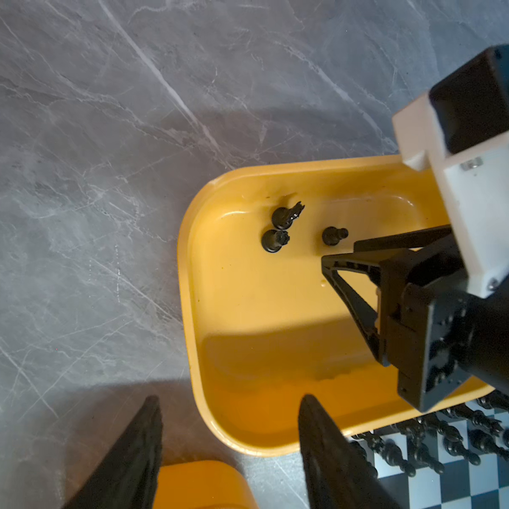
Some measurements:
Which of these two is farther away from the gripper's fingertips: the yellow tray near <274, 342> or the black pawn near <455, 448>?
The black pawn.
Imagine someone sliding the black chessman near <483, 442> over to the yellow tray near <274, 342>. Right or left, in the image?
Left.
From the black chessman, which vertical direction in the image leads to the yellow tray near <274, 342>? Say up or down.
Up.
